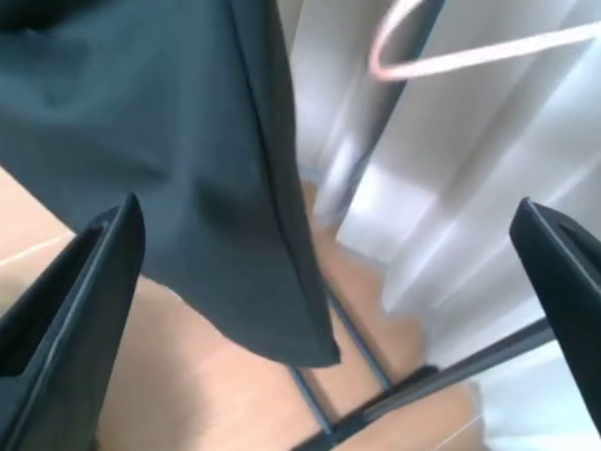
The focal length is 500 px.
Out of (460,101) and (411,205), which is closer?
(460,101)

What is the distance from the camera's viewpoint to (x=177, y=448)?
954 mm

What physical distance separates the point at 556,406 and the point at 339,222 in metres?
0.605

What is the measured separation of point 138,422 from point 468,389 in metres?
0.704

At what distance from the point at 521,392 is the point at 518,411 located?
3.9 centimetres

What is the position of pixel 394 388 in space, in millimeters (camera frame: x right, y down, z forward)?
(201, 346, 1050)

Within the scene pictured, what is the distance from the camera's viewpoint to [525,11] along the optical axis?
58.8 centimetres

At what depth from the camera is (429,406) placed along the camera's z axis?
1.060 metres

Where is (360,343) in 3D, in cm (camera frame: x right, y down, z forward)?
(13.3, 25.8, 108.4)

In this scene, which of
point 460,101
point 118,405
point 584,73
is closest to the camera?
point 584,73

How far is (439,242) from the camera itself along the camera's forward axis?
3.094 feet

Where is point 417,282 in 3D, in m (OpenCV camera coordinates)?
(0.251, 0.122, 1.059)

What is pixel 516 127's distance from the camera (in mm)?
682

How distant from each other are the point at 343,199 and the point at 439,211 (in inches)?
11.98

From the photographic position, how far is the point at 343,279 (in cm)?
117.0

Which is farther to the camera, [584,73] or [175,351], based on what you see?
[175,351]

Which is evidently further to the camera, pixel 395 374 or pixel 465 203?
pixel 395 374

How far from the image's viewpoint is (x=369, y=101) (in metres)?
0.904

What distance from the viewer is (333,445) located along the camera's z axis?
978mm

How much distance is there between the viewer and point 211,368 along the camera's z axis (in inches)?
40.45

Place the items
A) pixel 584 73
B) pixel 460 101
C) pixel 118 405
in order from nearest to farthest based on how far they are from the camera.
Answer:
pixel 584 73 → pixel 460 101 → pixel 118 405

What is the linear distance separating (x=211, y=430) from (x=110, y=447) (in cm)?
19.5

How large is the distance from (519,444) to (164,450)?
69.3 cm
